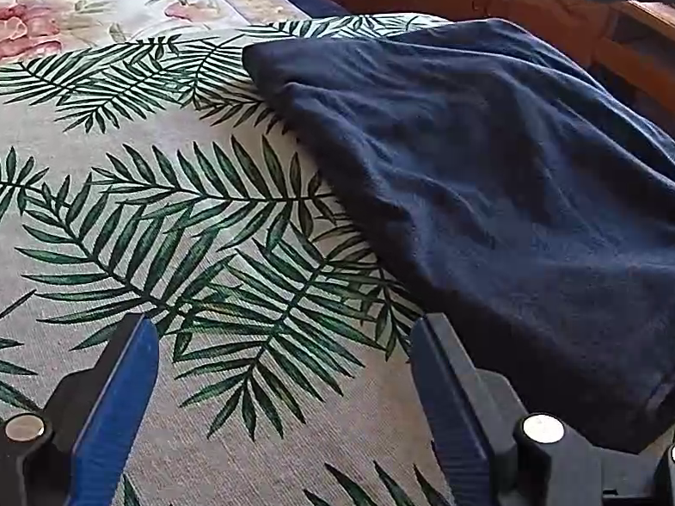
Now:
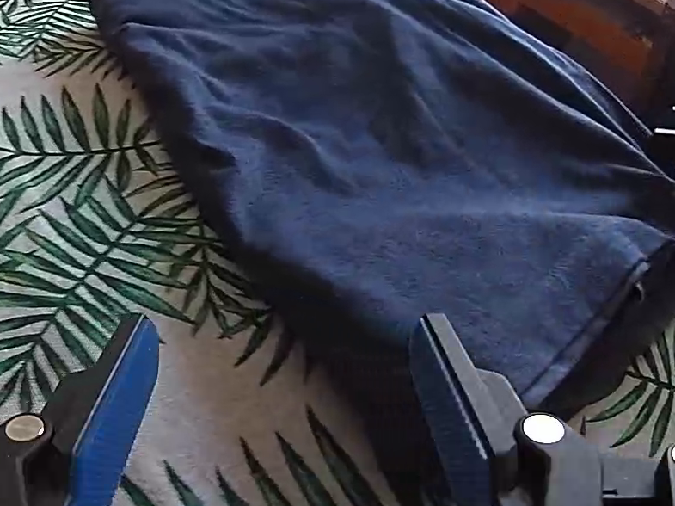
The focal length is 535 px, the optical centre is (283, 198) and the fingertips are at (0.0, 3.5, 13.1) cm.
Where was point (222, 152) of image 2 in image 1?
[398, 208]
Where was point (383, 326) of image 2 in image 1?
[554, 359]
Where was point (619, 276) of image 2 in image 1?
out of view
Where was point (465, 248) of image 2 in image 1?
[594, 295]
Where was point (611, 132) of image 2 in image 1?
out of view
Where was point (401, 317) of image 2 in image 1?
[564, 351]
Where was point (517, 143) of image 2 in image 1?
[621, 207]
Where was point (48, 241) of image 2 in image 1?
[250, 277]
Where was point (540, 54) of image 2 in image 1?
[636, 125]
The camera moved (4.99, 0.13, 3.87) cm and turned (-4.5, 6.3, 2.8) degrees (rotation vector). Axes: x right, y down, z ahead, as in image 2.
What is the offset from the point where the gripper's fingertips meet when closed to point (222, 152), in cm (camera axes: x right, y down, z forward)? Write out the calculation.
In image 1: (398, 208)
Lens distortion: small
With the camera's turn undone = (398, 208) rotated by (4.5, -6.3, -2.8) degrees = (337, 162)
Disparity in x = 337 - 222 = 115 px
Pixels from centre = 337 - 283 = 54 px
Depth = (focal length · move right - pixels from centre · move ahead) / disparity = (535 · 4.99 - 54 · 3.87) / 115 = (2669.65 - 208.98) / 115 = 2460.67 / 115 = 21.4 cm
Right of the camera = (x - centre x) · depth / focal length = (222 - 283) · 21.4 / 535 = -2.4 cm
Down from the camera = (y - centre y) · depth / focal length = (152 - 198) · 21.4 / 535 = -1.8 cm
From the fingertips = (right, down, depth) - fingertips = (-2.4, -1.8, 21.4) - (0.0, 3.5, 13.1) = (-2.4, -5.3, 8.3) cm
Is that point where the fingertips would close? no
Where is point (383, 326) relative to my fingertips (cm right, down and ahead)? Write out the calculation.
In image 1: (554, 359)
Lens distortion: too large to triangulate
Depth by eye ≈ 15.0 cm
Right of the camera = (x - centre x) · depth / focal length = (383 - 283) · 15.0 / 535 = 2.8 cm
Down from the camera = (y - centre y) · depth / focal length = (326 - 198) · 15.0 / 535 = 3.6 cm
From the fingertips = (right, down, depth) - fingertips = (2.8, 3.6, 15.0) - (0.0, 3.5, 13.1) = (2.8, 0.1, 1.9) cm
Is that point where the fingertips would close? no
